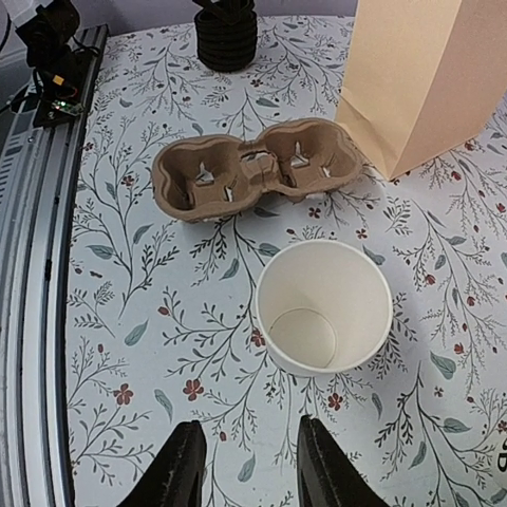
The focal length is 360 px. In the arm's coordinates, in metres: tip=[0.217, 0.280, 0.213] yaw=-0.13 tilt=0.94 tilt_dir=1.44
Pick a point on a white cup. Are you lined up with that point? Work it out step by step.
White cup: at (322, 295)
Spot straight below the gripper: (247, 433)
Error right in the picture ≈ 0.064 m
Error up in the picture ≈ 0.109 m
Picture right, in the arm's axes = (cos(yaw), sin(yaw)) = (cos(-0.13), sin(-0.13)) = (0.992, -0.130)
Picture up, in the arm's axes = (-sin(yaw), cos(yaw)) = (0.130, 0.992)
Move = error right × picture right + error up × picture up = 0.064 × (0.992, -0.130) + 0.109 × (0.130, 0.992) = (0.078, 0.100) m
Goal = tip + move = (0.217, 0.280) + (0.078, 0.100) = (0.295, 0.380) m
Distance to move = √(0.078² + 0.100²) = 0.127 m
Lined up (within 0.02 m)? 0.127 ≥ 0.02, so no
